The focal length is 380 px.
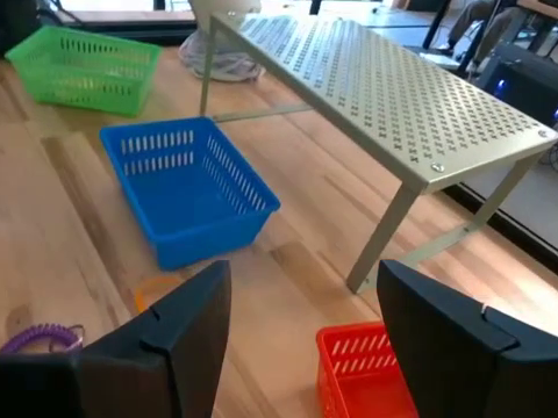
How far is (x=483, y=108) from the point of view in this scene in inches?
14.57

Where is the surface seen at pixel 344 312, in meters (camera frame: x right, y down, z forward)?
(0.056, 0.089, 0.323)

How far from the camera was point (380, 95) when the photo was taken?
0.341 metres

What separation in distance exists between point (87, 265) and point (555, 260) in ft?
1.583

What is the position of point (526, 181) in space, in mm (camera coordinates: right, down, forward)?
(1542, -171, 2342)

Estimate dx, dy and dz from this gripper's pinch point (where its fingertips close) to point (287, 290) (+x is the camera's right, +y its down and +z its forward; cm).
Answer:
(-0.2, 5.3, 21.9)

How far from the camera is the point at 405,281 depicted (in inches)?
3.52

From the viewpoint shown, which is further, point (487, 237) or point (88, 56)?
point (88, 56)

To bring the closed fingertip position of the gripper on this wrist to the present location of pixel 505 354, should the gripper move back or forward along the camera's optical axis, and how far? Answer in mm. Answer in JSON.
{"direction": "back", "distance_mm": 52}

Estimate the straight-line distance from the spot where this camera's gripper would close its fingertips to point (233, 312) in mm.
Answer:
207

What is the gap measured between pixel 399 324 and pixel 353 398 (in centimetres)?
20.8

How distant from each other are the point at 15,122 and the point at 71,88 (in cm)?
7.2

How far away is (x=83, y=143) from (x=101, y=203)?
104 mm

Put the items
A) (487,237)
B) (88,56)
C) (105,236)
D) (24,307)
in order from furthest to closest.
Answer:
(88,56) > (487,237) > (105,236) > (24,307)

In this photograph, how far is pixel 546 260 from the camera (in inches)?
16.83

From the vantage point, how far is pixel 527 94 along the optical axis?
8.151 ft

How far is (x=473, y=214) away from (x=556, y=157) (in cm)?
269.3

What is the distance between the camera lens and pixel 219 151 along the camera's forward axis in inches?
15.30

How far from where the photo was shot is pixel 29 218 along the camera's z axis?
32.6cm

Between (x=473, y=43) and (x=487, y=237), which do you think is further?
(x=473, y=43)

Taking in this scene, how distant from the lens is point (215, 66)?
1.952ft

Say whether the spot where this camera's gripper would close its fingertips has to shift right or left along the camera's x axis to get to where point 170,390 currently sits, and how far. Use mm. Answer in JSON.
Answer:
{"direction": "left", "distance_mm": 27}

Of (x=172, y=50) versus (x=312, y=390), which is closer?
(x=312, y=390)

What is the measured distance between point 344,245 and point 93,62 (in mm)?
429

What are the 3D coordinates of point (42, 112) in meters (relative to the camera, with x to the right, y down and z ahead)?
(-0.283, -0.116, 0.445)

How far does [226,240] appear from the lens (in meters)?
0.322

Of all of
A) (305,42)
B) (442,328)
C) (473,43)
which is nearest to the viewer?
(442,328)
